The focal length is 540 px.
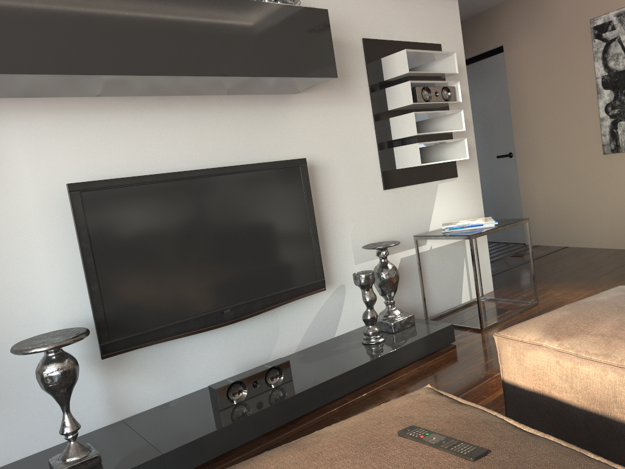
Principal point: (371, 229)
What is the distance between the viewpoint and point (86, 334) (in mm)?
1864

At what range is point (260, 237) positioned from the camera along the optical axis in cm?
256

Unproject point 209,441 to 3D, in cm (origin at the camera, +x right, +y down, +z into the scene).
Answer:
(-61, 80, 201)

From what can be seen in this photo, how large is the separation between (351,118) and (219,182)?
997mm

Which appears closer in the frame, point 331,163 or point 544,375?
point 544,375

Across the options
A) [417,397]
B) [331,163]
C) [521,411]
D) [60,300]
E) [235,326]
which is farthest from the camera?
[331,163]

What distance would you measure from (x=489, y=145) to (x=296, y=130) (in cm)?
359

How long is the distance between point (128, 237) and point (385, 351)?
50.6 inches

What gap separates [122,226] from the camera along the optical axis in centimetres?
215

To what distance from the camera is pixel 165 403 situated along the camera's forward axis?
93.4 inches

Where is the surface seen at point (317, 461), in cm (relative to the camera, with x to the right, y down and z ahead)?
(-11, 47, 109)

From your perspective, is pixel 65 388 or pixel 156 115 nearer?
pixel 65 388

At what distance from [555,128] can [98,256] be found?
4.31m

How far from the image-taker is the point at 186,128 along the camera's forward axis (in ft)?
8.11

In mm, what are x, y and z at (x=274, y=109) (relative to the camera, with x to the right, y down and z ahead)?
(-500, -622, 2781)

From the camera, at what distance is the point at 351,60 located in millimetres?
3122

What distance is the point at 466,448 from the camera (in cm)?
105

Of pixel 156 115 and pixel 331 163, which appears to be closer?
pixel 156 115

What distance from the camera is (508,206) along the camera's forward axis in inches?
233

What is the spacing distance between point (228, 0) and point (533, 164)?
156 inches

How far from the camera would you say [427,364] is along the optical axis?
2688mm

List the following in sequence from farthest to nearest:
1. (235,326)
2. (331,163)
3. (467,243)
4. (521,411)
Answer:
1. (467,243)
2. (331,163)
3. (235,326)
4. (521,411)

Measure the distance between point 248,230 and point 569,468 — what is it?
1.86 meters
